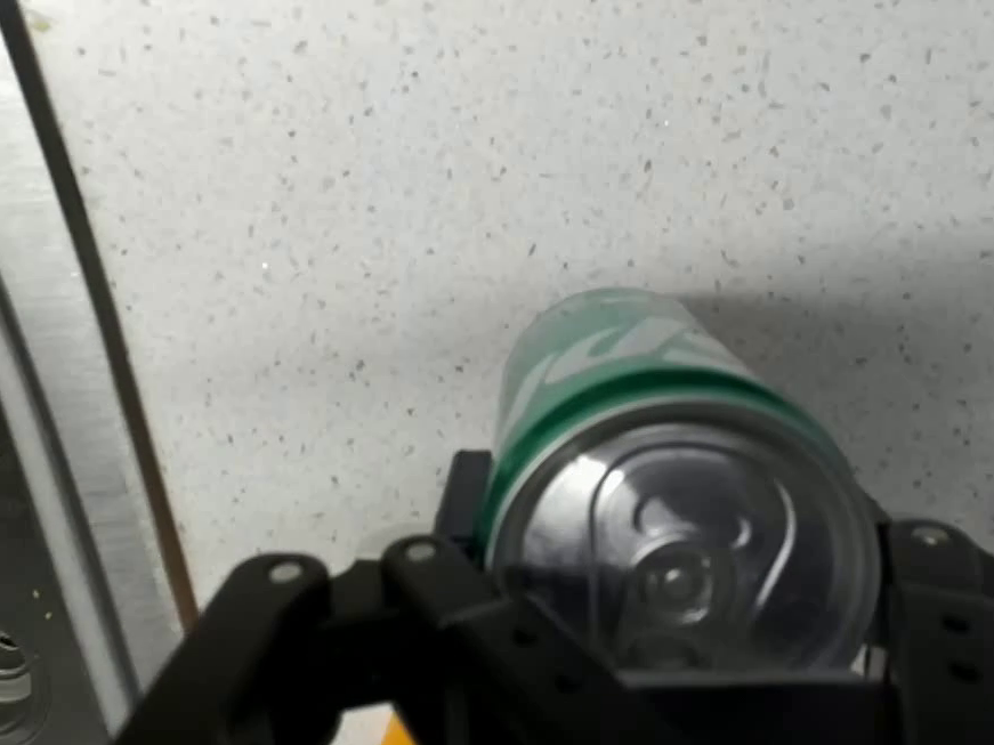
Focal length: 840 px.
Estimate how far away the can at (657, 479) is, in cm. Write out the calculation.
Physical size ≈ 5.3 cm
Edges: (491, 479), (855, 479)
Size in the image = 855 - 491 = 364 px
Depth = focal length · physical size / size in the image = 840 · 5.3 / 364 = 12.2 cm
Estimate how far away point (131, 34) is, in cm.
23.5
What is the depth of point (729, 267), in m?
0.25
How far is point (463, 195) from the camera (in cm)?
24.5
